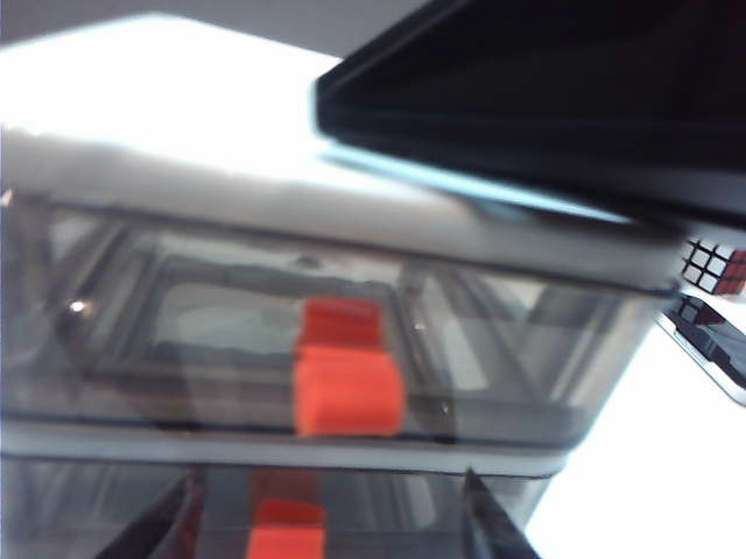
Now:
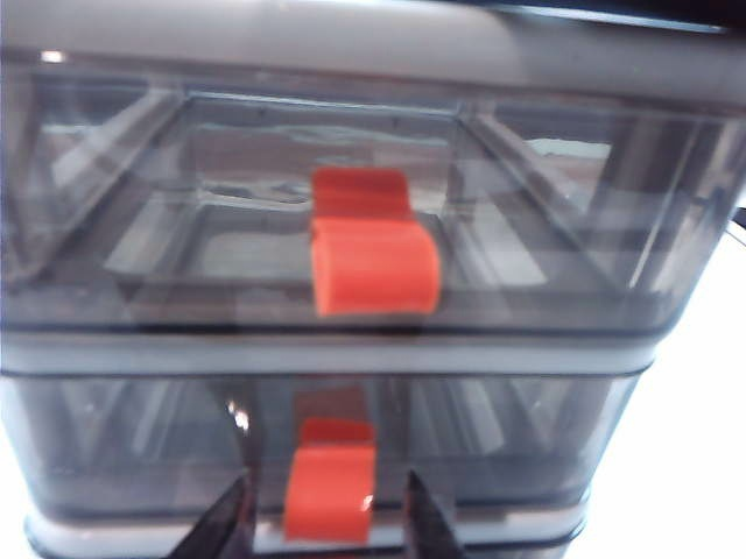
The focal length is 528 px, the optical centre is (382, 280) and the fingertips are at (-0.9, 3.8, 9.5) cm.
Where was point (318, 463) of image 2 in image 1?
[274, 542]
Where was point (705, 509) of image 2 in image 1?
out of view
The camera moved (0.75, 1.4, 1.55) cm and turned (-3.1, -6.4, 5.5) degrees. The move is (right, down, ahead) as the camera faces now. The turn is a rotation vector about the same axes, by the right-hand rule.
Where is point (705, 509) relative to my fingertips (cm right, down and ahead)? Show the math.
Same point in image 1: out of view, so can't triangulate
Depth: about 19.5 cm
Right of the camera = (x - centre x) * depth / focal length = (705 - 382) * 19.5 / 528 = 11.9 cm
Down from the camera = (y - centre y) * depth / focal length = (509 - 280) * 19.5 / 528 = 8.5 cm
From the fingertips = (right, down, depth) - fingertips = (11.9, 8.5, 19.5) - (-0.9, 3.8, 9.5) = (12.8, 4.7, 10.0) cm
Between the fingers? no
